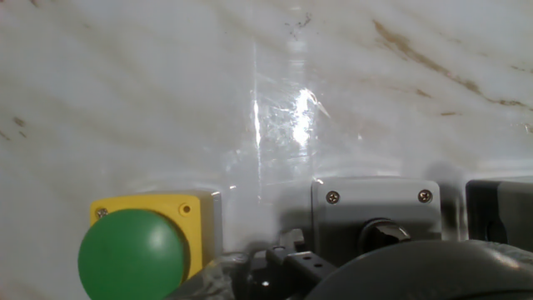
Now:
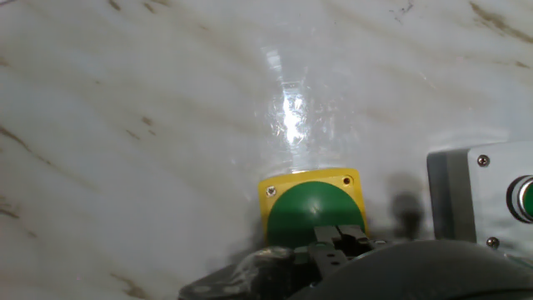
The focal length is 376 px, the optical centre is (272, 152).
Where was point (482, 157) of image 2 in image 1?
[333, 194]
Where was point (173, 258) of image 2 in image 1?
[31, 272]
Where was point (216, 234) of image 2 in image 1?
[77, 250]
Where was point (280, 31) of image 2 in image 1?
[167, 36]
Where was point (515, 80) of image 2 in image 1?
[414, 109]
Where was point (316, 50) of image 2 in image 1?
[203, 60]
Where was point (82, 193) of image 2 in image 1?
out of view
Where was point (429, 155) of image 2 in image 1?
[313, 183]
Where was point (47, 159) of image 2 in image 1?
out of view
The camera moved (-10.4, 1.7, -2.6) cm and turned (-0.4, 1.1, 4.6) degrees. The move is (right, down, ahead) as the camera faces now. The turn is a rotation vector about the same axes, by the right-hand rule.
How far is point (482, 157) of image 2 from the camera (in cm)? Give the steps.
Match in image 1: (333, 194)
Lens distortion: small
With the camera's turn undone = (333, 194) rotated by (0.4, -1.1, -4.6) degrees = (329, 187)
Parallax in x = 329 - 482 = -153 px
Pixels from centre = 329 - 272 = 57 px
Depth = (focal length * move right - pixels from centre * move ahead) / parallax = (376 * (-10.4) - 57 * (-2.6)) / (-153) = (-3910.4 - (-148.2)) / (-153) = -3762.2 / (-153) = 24.6 cm
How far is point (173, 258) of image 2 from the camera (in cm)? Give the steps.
Match in image 1: (31, 272)
Lens distortion: small
With the camera's turn undone = (31, 272) rotated by (0.4, -1.1, -4.6) degrees = (32, 290)
Parallax in x = 32 - 173 = -141 px
Pixels from centre = 32 - 272 = -240 px
Depth = (focal length * move right - pixels from centre * move ahead) / parallax = (376 * (-10.4) - (-240) * (-2.6)) / (-141) = (-3910.4 - 624) / (-141) = -4534.4 / (-141) = 32.2 cm
